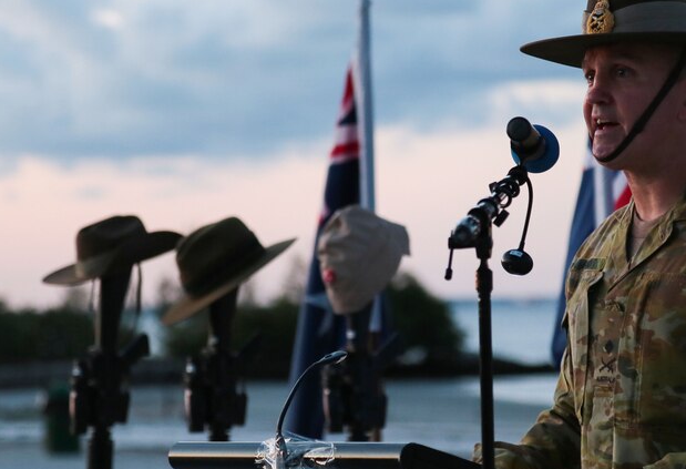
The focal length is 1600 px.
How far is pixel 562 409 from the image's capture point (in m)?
3.33

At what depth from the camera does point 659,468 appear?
2717 mm

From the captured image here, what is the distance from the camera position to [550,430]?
3290mm

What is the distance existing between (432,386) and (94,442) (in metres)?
37.5

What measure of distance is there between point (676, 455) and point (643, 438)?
0.24 m

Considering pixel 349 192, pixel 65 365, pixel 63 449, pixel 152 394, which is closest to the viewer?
pixel 349 192

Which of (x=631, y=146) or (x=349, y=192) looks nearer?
(x=631, y=146)

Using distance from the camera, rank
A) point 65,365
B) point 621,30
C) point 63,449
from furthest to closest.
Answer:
point 65,365 > point 63,449 > point 621,30

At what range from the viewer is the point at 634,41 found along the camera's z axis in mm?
3042

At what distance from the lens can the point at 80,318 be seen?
40.9m

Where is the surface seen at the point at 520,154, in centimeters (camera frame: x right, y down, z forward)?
(32, -14, 283)

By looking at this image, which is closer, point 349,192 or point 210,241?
point 210,241

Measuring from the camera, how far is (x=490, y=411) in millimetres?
2554

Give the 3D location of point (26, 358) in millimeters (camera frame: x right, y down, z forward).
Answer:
(-8304, 3257, 42336)

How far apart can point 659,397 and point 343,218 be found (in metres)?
4.30

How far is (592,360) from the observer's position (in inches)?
124

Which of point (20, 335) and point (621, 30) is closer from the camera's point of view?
point (621, 30)

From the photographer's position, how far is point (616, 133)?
9.91 ft

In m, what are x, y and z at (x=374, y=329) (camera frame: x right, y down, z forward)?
(0.15, 0.45, 7.59)

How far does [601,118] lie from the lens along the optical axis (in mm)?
3047

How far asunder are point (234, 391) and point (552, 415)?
347 centimetres

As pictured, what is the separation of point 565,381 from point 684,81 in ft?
2.26

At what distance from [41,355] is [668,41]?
1589 inches
